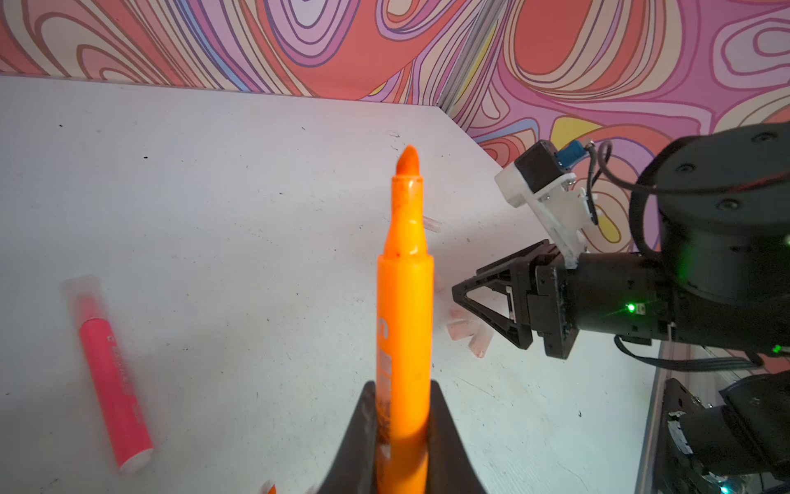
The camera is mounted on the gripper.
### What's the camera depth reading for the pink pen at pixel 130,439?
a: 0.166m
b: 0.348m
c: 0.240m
a

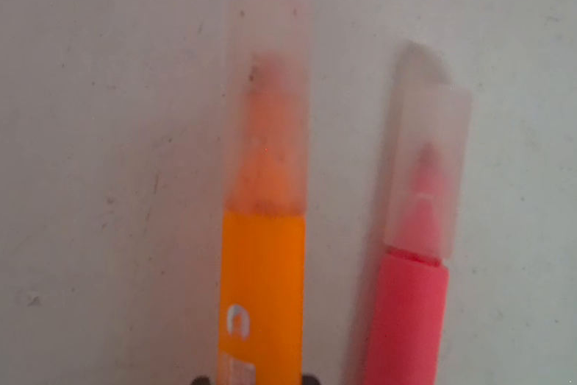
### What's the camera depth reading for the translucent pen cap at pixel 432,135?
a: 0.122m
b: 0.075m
a

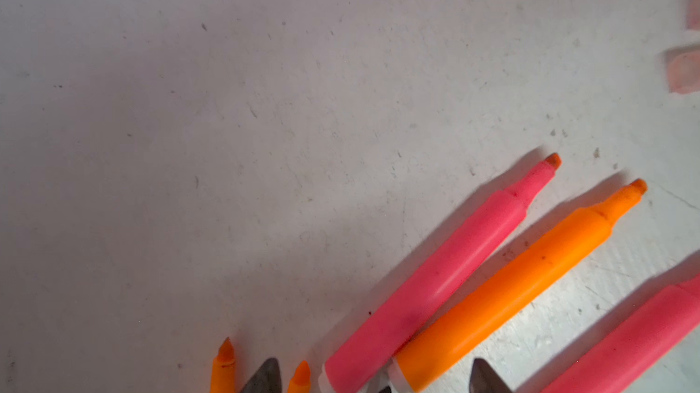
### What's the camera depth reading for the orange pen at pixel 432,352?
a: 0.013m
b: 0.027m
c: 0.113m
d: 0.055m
c

